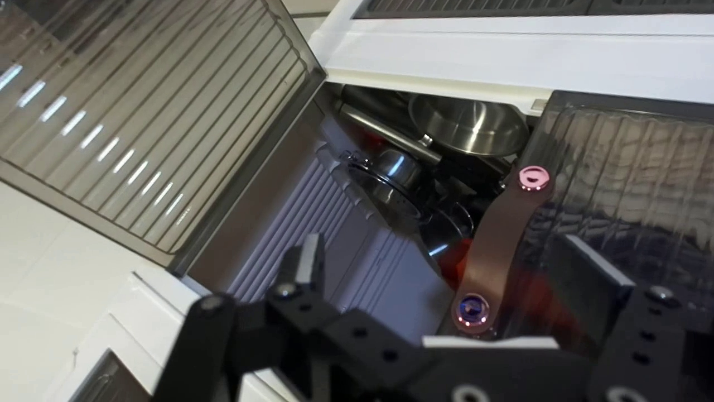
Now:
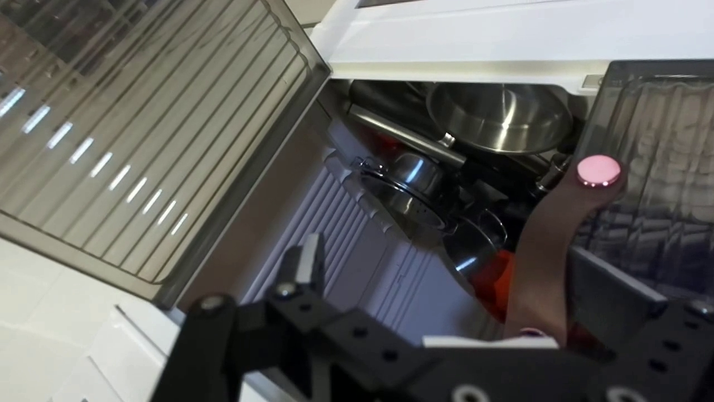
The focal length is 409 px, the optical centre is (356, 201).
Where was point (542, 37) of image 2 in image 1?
[503, 64]
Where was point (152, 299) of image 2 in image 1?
[167, 266]
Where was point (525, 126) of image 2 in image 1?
[492, 132]
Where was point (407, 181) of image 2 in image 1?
[389, 174]
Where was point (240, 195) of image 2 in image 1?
[243, 181]
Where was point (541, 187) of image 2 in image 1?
[503, 186]
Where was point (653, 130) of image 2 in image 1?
[579, 147]
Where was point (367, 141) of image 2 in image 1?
[356, 137]
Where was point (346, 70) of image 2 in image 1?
[339, 75]
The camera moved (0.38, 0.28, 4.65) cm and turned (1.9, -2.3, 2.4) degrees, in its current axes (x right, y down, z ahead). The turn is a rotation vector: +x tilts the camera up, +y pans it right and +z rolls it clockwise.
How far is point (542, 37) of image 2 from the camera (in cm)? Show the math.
Match in image 1: (503, 64)
Lens distortion: small
Without the rotation = (503, 64) rotated by (-1.9, 2.3, -2.4) degrees = (514, 71)
Shift in y = 71 - 37 = 34 px
Pixels from centre = 71 - 201 = -130 px
Depth = (focal length * move down - pixels from centre * move ahead) / shift = (409 * 0.28 - (-130) * 4.65) / 34 = (114.52 - (-604.5)) / 34 = 719.02 / 34 = 21.1 cm
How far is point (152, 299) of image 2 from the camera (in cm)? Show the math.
Match in image 1: (167, 266)
Lens distortion: small
Without the rotation = (167, 266) rotated by (-1.9, 2.3, -2.4) degrees = (189, 286)
Shift in x = 189 - 152 = 37 px
Pixels from centre = 189 - 356 = -167 px
Depth = (focal length * move right - pixels from centre * move ahead) / shift = (409 * 0.38 - (-167) * 4.65) / 37 = (155.42 - (-776.55)) / 37 = 931.97 / 37 = 25.2 cm
